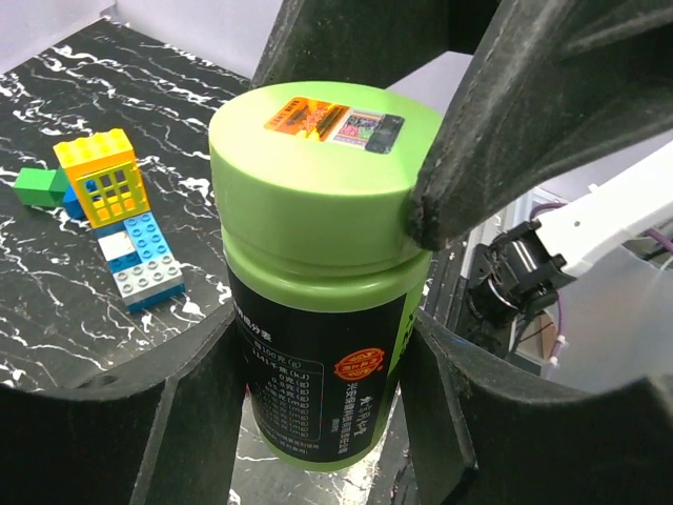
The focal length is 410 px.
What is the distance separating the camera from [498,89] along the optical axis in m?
0.06

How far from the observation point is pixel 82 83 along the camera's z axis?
63.4 centimetres

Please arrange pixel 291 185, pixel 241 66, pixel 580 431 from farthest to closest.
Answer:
pixel 241 66
pixel 291 185
pixel 580 431

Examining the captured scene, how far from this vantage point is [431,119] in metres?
0.09

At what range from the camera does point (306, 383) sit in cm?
9.8

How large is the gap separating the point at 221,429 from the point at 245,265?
0.05 m

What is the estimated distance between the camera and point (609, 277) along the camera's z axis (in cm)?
63.5

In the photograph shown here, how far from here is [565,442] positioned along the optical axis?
0.153 ft

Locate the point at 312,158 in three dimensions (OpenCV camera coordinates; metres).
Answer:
(-0.003, -0.017, 0.070)

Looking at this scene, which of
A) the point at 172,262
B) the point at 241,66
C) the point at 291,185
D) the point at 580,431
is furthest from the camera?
the point at 241,66

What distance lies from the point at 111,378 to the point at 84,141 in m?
0.40

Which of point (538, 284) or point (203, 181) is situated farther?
point (203, 181)

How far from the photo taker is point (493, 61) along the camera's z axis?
0.06 meters

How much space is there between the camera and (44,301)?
44.1 cm

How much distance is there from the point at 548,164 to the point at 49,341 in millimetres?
487

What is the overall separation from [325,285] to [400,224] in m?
0.02

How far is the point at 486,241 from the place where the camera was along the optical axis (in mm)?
626

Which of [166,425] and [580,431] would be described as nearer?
[580,431]

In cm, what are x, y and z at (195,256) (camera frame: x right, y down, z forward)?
(-16.5, 0.0, 50.7)

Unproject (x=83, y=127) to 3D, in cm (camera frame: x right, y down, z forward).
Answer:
(-35.1, -18.3, 58.4)

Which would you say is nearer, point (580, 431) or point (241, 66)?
point (580, 431)

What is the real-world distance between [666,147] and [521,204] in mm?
323

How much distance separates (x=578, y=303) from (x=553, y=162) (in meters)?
0.61
